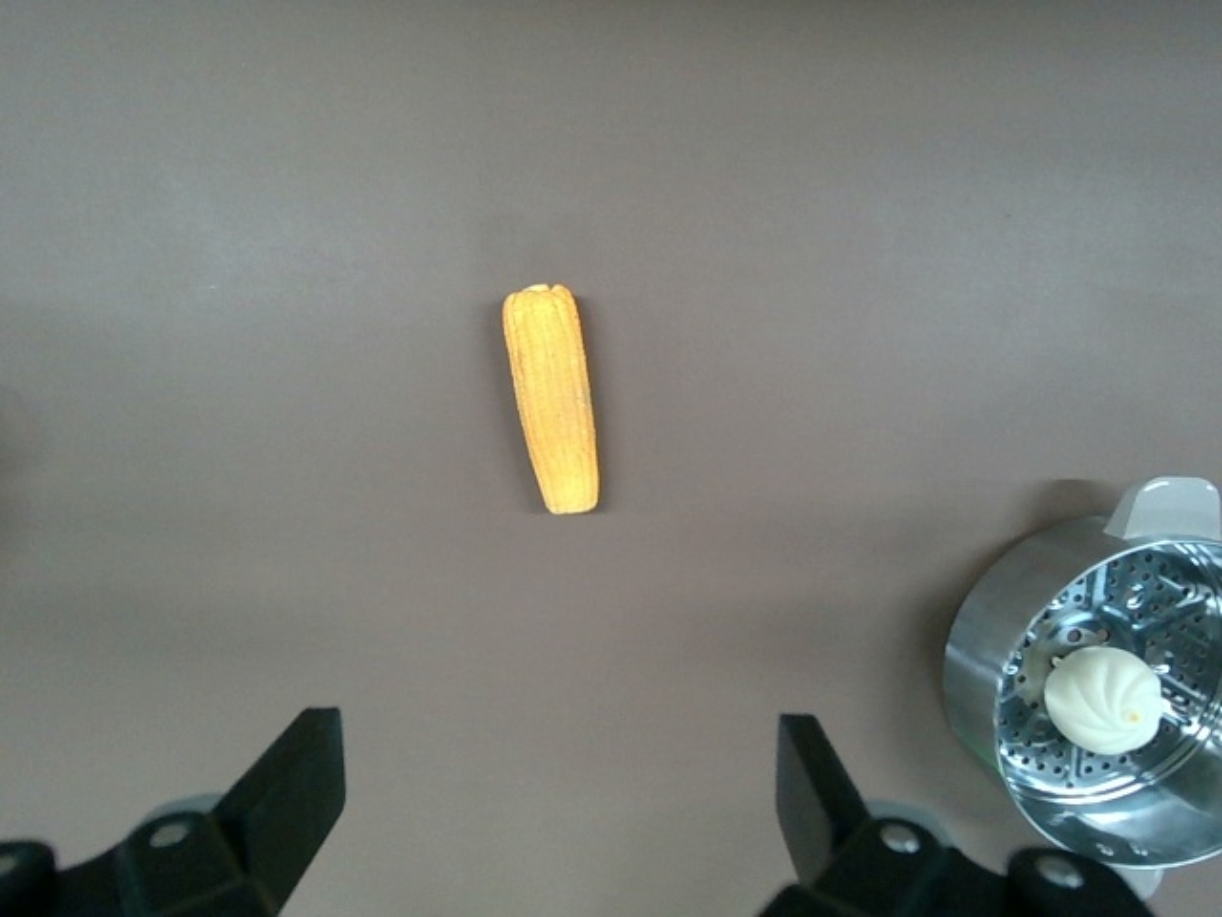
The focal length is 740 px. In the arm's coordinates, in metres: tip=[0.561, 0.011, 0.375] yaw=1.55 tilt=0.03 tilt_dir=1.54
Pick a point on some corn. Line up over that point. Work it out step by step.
Corn: pixel (545, 344)
Going straight down, the gripper lands at: (580, 491)
Gap right in the image: about -0.020 m
Gap up in the image: about 0.099 m
Image right, in the arm's axes = (cos(yaw), sin(yaw)) = (cos(1.55), sin(1.55)) = (0.021, 1.000)
Image up, in the arm's axes = (-sin(yaw), cos(yaw)) = (-1.000, 0.021)
Move = gap right * image right + gap up * image up = -0.020 * (0.021, 1.000) + 0.099 * (-1.000, 0.021) = (-0.099, -0.018) m
Target = tip + move = (0.561, 0.011) + (-0.099, -0.018) = (0.462, -0.007) m
Length of the move = sqrt((-0.099)^2 + (-0.018)^2) = 0.101 m
Lined up before moving (within 0.02 m)? 0.101 >= 0.02, so no
